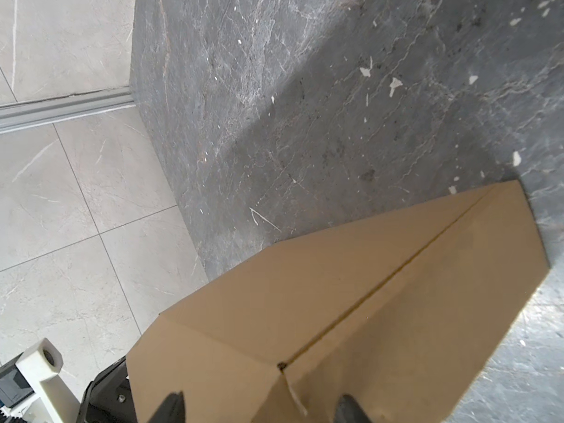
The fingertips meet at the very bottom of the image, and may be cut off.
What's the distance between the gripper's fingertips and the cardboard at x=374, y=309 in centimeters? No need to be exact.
5
